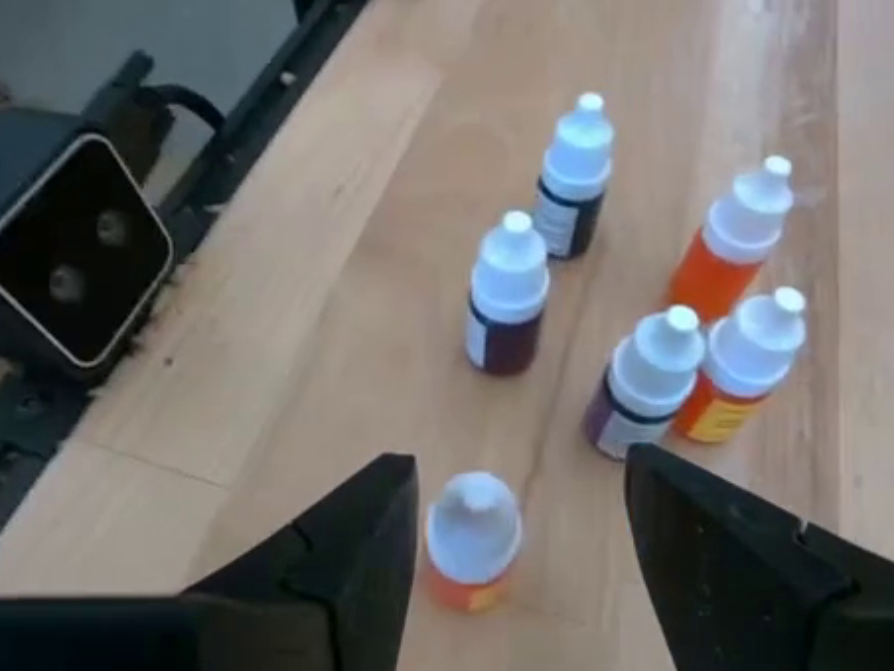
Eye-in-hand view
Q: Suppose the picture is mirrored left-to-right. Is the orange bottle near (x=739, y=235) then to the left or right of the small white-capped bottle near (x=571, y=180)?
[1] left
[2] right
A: [1] left
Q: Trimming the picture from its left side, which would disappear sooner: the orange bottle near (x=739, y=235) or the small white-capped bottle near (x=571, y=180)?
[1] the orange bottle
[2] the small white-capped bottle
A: [2] the small white-capped bottle
